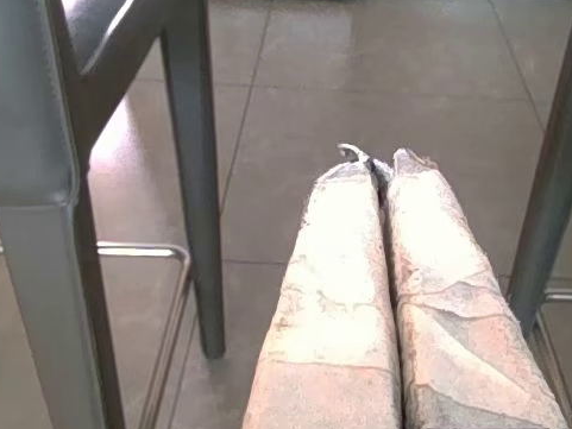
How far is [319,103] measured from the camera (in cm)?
164.5

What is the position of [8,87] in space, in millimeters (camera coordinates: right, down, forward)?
(-120, -55, 336)

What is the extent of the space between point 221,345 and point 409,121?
76.8 cm

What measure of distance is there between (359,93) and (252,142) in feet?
1.050

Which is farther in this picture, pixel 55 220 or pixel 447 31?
pixel 447 31

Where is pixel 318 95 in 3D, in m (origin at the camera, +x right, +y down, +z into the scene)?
(0.073, -0.260, 1.676)

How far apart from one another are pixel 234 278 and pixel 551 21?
1.340 m

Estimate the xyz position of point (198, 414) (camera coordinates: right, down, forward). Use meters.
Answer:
(-0.107, 0.247, 0.945)

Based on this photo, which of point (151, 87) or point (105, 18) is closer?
point (105, 18)

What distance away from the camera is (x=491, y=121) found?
1607mm

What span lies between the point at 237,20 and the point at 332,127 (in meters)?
0.575

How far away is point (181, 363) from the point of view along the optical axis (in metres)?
1.019

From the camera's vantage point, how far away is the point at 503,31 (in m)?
2.004

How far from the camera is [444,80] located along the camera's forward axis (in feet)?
5.774

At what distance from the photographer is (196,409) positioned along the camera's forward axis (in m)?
0.952

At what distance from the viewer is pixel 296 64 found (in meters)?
1.796

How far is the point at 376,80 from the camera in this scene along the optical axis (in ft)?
5.743

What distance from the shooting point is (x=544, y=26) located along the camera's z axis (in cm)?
203.4

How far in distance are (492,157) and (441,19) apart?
0.703 meters

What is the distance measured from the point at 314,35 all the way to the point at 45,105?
5.439 feet
